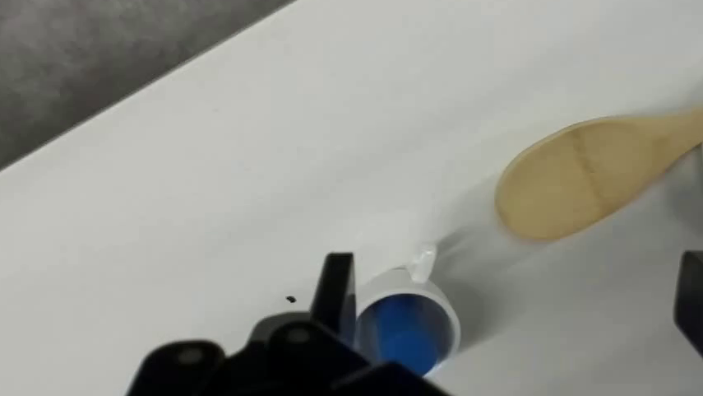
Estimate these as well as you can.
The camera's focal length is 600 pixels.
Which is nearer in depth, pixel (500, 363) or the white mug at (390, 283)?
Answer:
That's the white mug at (390, 283).
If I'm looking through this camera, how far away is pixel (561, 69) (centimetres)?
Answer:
Maybe 31.9 centimeters.
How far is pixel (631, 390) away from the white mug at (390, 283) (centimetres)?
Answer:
It's about 20.2 centimeters.
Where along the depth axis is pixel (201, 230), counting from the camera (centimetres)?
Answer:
35.2 centimeters or so.
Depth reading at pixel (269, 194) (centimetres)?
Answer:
The camera is 34.4 centimeters from pixel (269, 194).
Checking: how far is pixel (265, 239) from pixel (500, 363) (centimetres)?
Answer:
Estimated: 17.4 centimeters.
